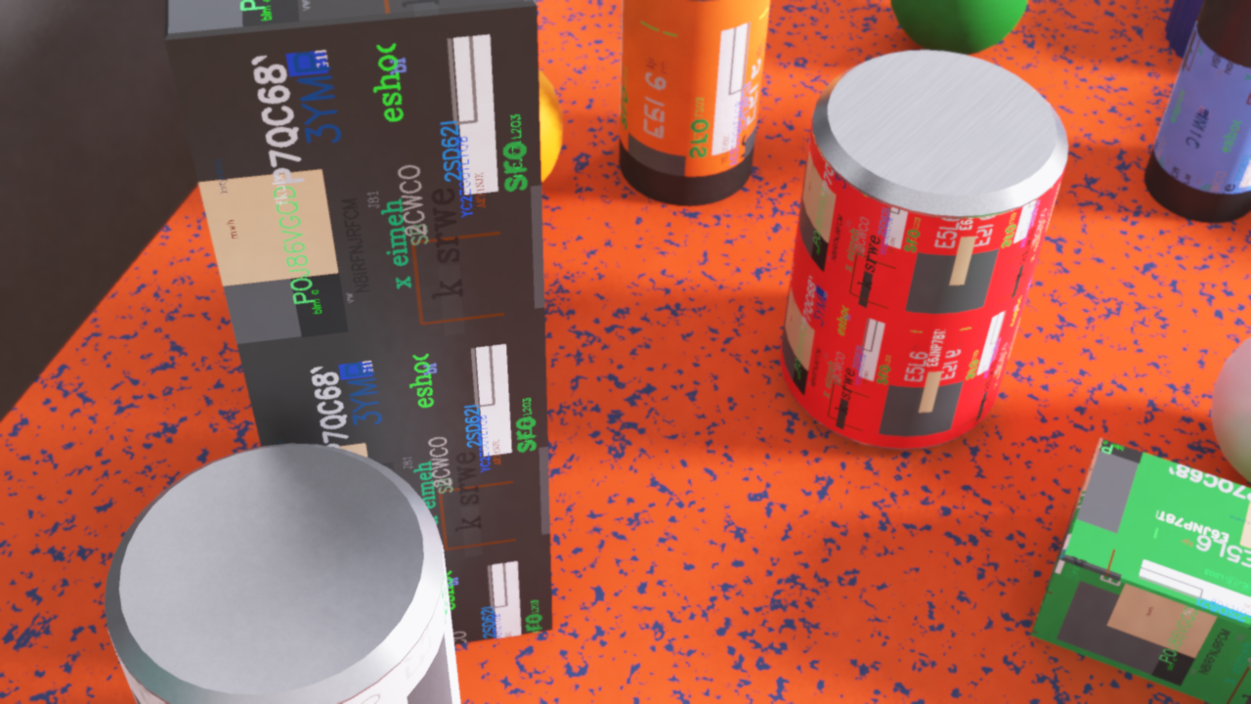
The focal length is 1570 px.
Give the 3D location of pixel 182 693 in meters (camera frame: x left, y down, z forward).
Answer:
(0.092, 0.071, 0.325)

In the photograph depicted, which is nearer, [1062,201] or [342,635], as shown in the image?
[342,635]

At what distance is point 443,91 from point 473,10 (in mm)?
20

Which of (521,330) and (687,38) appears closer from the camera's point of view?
(521,330)

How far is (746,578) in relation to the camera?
0.48 meters

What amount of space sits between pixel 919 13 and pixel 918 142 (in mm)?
199

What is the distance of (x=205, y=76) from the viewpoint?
11.79 inches

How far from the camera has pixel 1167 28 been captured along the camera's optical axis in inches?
26.40

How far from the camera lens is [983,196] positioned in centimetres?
43.3

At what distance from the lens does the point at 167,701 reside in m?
0.33

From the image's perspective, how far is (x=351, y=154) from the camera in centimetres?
32.0

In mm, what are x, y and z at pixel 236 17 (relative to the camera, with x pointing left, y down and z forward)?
(73, -63, 296)

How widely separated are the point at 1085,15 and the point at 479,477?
405mm

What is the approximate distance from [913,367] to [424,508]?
181 millimetres

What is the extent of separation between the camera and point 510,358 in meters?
0.37

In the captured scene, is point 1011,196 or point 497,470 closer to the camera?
point 497,470

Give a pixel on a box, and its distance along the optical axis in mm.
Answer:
(389,255), 342 mm

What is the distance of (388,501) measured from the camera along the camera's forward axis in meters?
0.36
